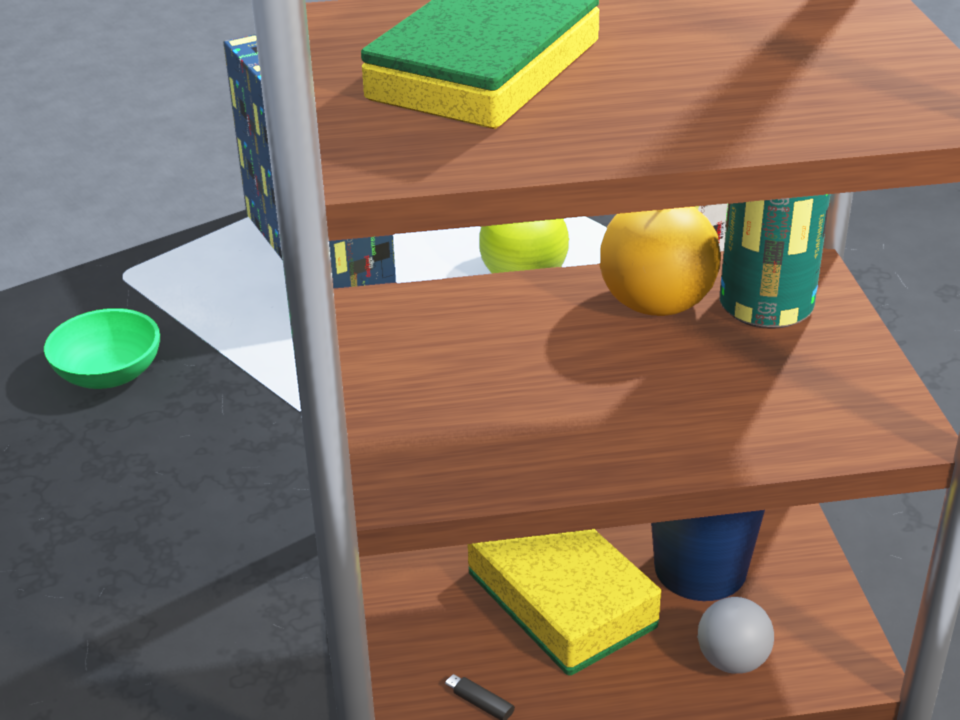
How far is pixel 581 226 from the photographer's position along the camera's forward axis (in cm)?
125.6

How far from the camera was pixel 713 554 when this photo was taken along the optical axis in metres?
0.840

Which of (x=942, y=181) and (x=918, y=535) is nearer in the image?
(x=942, y=181)

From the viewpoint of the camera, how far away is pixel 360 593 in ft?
2.259

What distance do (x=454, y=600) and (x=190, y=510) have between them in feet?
0.683

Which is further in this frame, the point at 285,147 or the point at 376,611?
the point at 376,611

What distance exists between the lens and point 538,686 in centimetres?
81.9

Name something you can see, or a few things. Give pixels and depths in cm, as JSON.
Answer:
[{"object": "ball", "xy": [735, 635], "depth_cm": 79.7}, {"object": "sponge", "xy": [476, 56], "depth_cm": 62.0}]

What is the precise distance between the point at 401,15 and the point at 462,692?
37.1 centimetres

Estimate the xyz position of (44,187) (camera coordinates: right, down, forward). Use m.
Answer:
(-0.865, -0.343, 2.857)

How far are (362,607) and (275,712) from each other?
0.553 ft

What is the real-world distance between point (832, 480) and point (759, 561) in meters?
0.211

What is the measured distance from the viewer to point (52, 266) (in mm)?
2618

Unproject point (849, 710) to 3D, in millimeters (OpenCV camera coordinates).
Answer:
(206, 196, 803)

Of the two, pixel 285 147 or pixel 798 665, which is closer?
pixel 285 147

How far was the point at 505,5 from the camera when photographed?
66.4 cm

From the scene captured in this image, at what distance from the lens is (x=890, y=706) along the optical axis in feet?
2.644

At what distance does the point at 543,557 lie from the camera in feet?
2.814
